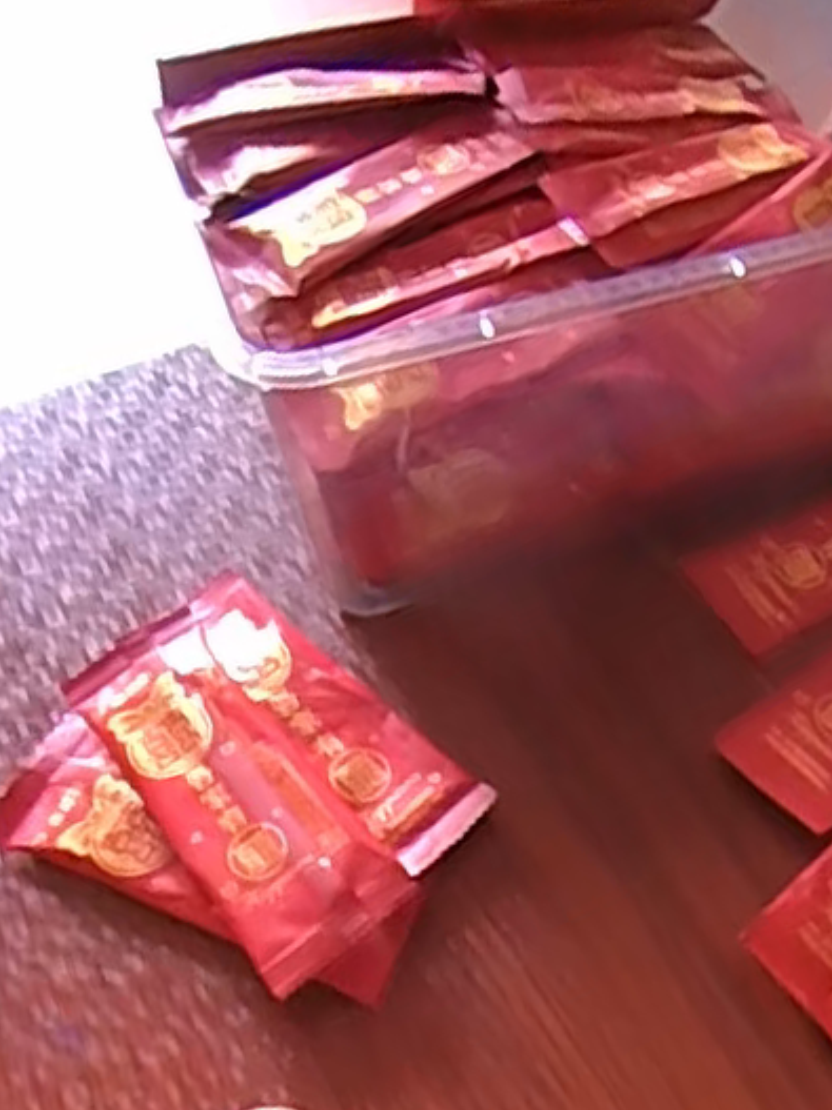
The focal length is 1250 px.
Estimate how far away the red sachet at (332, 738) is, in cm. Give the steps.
Opposite edges: (190, 602), (459, 843)
Physical span: about 12.0 cm
Span in pixels = sqrt((459 - 190)^2 + (843 - 602)^2) = 361 px
Depth = focal length * physical span / span in pixels = 1250 * 12.0 / 361 = 41.6 cm
